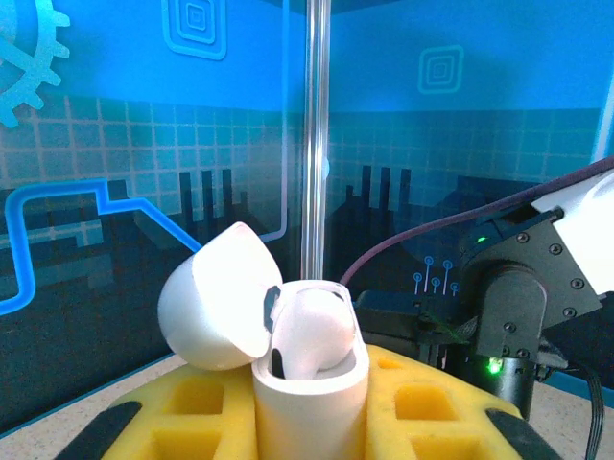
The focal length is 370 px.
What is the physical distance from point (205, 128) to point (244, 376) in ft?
2.003

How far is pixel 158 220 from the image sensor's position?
58.8cm

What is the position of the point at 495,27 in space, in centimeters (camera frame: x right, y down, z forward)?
(29.5, -31.6, 57.7)

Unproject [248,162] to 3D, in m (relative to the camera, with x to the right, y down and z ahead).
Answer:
(-0.110, -0.127, 0.710)

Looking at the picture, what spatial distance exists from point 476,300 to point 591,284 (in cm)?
5.9

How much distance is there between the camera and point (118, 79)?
1.663 ft

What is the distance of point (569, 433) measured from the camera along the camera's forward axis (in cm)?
46.6

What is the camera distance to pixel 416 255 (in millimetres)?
730

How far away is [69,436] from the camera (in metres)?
0.446

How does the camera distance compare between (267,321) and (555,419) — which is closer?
(267,321)

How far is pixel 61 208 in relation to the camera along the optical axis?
0.479m

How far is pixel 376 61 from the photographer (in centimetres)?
71.0

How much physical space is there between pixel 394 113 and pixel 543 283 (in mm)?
563

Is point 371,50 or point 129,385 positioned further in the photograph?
point 371,50

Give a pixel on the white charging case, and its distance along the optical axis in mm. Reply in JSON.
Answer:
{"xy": [309, 384], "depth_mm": 59}

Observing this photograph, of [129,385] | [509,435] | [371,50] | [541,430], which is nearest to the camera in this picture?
[509,435]

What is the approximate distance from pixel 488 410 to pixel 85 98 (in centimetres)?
56.3

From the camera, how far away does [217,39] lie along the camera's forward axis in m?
0.614
